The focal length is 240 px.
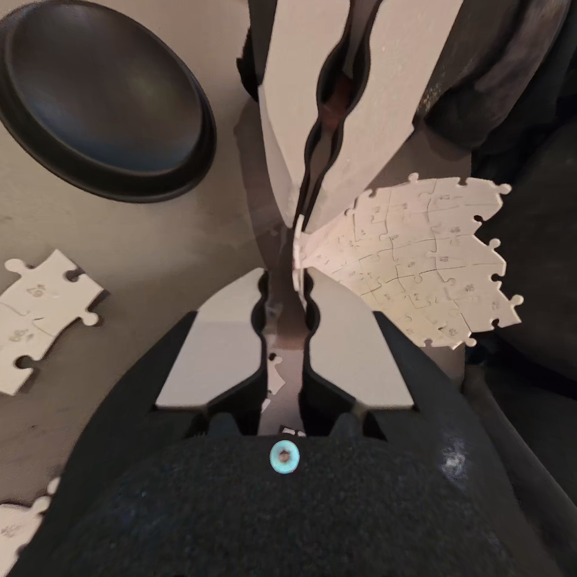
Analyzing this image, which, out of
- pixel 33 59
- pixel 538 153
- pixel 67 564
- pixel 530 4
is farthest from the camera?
pixel 538 153

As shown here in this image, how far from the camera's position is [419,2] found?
3.23 inches

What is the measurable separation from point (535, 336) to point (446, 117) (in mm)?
280

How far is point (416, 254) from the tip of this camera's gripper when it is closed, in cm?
9.3

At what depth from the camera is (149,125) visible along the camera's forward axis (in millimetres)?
117

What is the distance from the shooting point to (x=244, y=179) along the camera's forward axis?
6.10 inches

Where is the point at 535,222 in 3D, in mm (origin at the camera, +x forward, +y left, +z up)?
(317, -324, 87)

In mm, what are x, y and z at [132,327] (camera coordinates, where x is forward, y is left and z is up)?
(124, 80, -20)

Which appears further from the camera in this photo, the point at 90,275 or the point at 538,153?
the point at 538,153

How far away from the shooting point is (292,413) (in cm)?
17.2

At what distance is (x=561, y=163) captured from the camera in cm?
29.5

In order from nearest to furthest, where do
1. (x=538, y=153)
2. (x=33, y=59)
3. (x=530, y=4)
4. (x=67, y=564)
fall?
1. (x=67, y=564)
2. (x=33, y=59)
3. (x=530, y=4)
4. (x=538, y=153)

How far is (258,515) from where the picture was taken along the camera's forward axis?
4.1 cm

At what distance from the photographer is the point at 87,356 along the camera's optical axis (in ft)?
0.375

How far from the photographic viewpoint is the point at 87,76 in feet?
0.342

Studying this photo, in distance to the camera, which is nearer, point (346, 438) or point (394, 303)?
point (346, 438)

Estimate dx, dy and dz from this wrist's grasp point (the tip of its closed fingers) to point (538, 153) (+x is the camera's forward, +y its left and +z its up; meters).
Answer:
(0.159, -0.313, 0.159)

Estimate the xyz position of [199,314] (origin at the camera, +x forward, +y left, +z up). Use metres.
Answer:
(0.092, 0.034, -0.010)

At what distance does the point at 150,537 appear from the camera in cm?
3.9

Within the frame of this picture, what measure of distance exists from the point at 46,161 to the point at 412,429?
167mm

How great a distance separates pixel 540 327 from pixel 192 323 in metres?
0.407

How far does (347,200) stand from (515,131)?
0.354 meters

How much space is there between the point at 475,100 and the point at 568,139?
18.5 cm

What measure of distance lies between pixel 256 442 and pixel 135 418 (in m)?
0.032

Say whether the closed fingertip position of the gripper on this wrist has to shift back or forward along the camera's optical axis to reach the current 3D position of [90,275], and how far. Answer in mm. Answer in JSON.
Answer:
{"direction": "back", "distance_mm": 28}

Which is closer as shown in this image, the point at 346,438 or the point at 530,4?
the point at 346,438

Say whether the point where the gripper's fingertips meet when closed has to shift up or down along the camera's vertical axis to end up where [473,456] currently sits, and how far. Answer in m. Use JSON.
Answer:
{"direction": "down", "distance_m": 0.046}
